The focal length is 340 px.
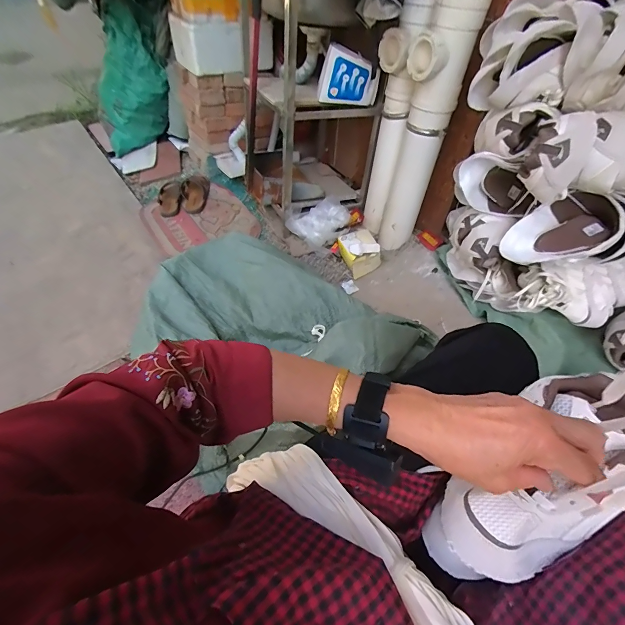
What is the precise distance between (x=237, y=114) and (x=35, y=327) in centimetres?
110.1

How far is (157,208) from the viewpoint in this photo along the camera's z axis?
138.6cm

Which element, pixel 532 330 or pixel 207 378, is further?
pixel 532 330

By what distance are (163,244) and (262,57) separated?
808 mm

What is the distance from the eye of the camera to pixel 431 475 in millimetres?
359

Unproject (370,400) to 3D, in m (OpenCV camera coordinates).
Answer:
(0.047, 0.071, 0.275)

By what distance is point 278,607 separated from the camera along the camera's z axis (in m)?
0.202

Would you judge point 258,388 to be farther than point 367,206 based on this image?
No

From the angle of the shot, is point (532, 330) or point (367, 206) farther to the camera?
point (367, 206)

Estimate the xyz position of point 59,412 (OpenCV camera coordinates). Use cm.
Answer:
(-15.9, 6.3, 21.5)

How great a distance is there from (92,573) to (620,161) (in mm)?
861

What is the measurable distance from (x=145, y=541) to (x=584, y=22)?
0.909 m

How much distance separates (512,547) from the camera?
0.286 m

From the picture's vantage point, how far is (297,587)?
0.213 metres

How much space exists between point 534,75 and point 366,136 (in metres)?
0.723

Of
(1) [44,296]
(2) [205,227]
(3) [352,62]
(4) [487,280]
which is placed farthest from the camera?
(2) [205,227]

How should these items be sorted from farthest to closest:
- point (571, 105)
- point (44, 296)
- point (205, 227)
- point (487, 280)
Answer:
1. point (205, 227)
2. point (44, 296)
3. point (487, 280)
4. point (571, 105)

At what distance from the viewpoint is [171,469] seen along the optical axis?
24.0 centimetres

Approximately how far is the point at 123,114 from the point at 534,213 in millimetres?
1937

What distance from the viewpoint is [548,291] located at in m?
0.777

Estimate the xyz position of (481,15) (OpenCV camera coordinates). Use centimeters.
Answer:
(37.0, -65.2, 74.9)

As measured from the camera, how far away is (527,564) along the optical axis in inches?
11.47

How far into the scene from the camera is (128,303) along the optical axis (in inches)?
41.59
